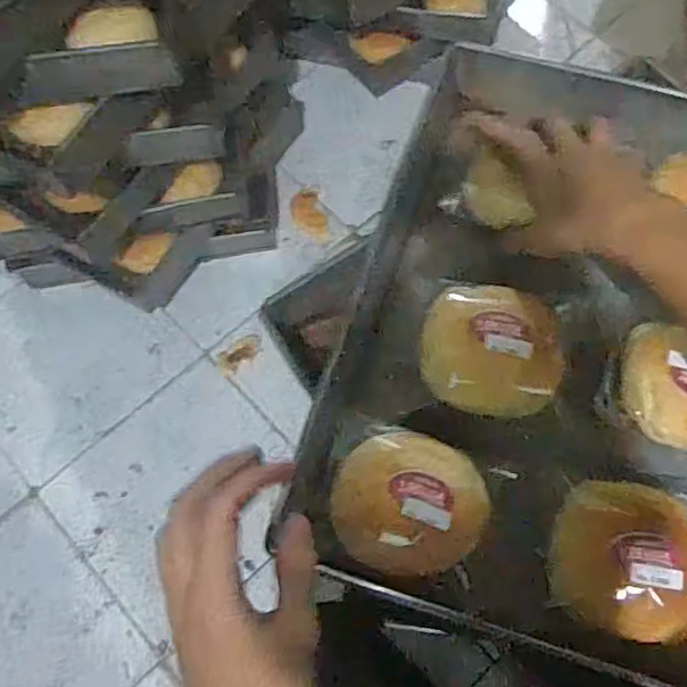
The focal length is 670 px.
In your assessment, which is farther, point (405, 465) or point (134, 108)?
point (134, 108)

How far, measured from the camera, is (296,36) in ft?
3.667

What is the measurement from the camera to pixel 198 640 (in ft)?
1.039

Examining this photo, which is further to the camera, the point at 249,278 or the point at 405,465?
the point at 249,278

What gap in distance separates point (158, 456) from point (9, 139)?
428 millimetres

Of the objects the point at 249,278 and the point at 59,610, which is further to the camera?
the point at 249,278

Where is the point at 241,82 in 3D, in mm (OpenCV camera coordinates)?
(-128, -348, 954)

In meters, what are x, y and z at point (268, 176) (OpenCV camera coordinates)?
(-0.104, -0.250, 1.065)

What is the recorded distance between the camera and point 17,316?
1.056m

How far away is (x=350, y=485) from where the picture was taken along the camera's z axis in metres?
0.422

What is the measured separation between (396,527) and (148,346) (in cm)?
69.5

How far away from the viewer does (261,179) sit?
3.443 feet

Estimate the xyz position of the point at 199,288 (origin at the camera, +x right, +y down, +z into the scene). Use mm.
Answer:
(-206, -79, 1056)

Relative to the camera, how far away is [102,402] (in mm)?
1005

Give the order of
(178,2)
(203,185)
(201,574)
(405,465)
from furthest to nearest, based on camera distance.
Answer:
1. (203,185)
2. (178,2)
3. (405,465)
4. (201,574)

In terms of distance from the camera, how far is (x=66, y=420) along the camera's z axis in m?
1.006

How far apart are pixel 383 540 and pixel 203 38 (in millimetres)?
716

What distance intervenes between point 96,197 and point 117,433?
12.82 inches

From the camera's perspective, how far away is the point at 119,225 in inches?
35.95

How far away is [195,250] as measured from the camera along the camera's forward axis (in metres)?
1.031

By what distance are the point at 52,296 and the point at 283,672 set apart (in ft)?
2.818

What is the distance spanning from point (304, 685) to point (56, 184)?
2.233 ft

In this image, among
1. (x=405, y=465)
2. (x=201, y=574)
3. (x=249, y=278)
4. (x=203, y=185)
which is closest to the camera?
(x=201, y=574)
